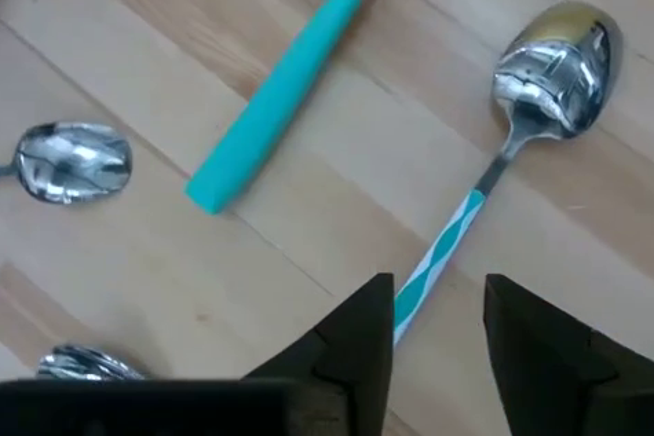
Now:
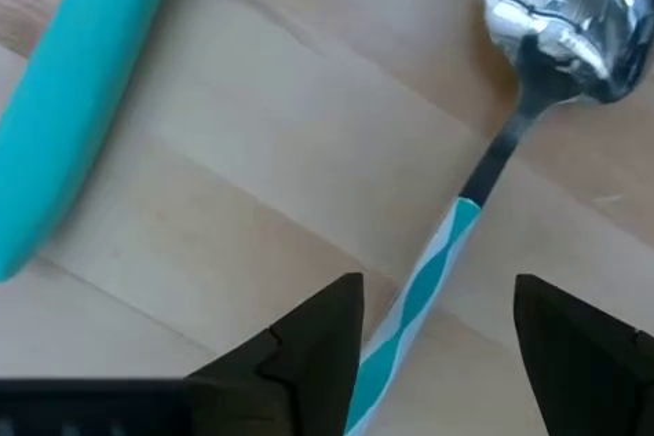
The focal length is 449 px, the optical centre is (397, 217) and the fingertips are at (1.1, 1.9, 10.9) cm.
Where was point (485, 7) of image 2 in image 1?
[495, 81]
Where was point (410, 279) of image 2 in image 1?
[439, 237]
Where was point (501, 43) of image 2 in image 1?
[502, 102]
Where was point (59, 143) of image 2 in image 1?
[257, 144]
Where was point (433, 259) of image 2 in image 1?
[453, 225]
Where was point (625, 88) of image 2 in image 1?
[582, 130]
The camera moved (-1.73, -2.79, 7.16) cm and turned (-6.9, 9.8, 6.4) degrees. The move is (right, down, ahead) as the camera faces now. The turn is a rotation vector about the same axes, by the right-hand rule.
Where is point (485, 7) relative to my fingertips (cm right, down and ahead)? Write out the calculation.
Match in image 1: (495, 81)
Lens distortion: small
Without the rotation = (495, 81) rotated by (6.9, -9.8, -6.4) degrees = (400, 17)
Shift in x = 400 - 485 = -85 px
Pixels from centre = 400 - 397 = 3 px
Depth = (focal length · move right - pixels from centre · move ahead) / shift = (449 · (-1.73) - 3 · 7.16) / (-85) = (-776.77 - 21.48) / (-85) = -798.25 / (-85) = 9.4 cm
Right of the camera = (x - centre x) · depth / focal length = (485 - 397) · 9.4 / 449 = 1.8 cm
Down from the camera = (y - centre y) · depth / focal length = (7 - 217) · 9.4 / 449 = -4.4 cm
From the fingertips = (right, down, depth) - fingertips = (1.8, -4.4, 9.4) - (1.1, 1.9, 10.9) = (0.7, -6.3, -1.5) cm
Between the fingers? no
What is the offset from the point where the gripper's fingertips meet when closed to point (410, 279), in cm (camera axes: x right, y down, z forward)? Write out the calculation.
Match in image 1: (439, 237)
Lens distortion: small
Without the rotation = (439, 237) rotated by (6.9, -9.8, -6.4) degrees = (361, 182)
Shift in y = 182 - 279 = -97 px
Pixels from centre = 182 - 217 = -35 px
Depth = (focal length · move down - pixels from centre · move ahead) / shift = (449 · (-2.79) - (-35) · 7.16) / (-97) = (-1252.71 - (-250.6)) / (-97) = -1002.11 / (-97) = 10.3 cm
Right of the camera = (x - centre x) · depth / focal length = (410 - 397) · 10.3 / 449 = 0.3 cm
Down from the camera = (y - centre y) · depth / focal length = (279 - 217) · 10.3 / 449 = 1.4 cm
From the fingertips = (right, down, depth) - fingertips = (0.3, 1.4, 10.3) - (1.1, 1.9, 10.9) = (-0.8, -0.5, -0.6) cm
Between the fingers? yes
